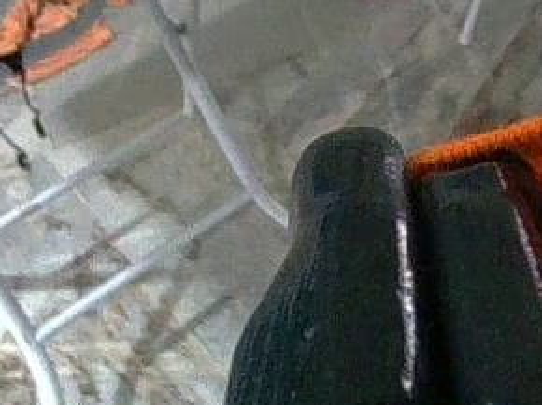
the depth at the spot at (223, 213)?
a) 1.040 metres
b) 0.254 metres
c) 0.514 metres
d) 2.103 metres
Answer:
a
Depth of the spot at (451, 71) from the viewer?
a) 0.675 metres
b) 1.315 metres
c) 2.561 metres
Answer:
b
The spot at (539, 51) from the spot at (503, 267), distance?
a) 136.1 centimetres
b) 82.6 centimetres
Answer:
a
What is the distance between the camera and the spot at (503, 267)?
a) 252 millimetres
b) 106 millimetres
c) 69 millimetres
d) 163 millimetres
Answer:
c
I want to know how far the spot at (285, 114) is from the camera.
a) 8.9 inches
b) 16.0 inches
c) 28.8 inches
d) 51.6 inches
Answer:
d
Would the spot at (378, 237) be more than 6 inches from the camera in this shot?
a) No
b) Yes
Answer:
a
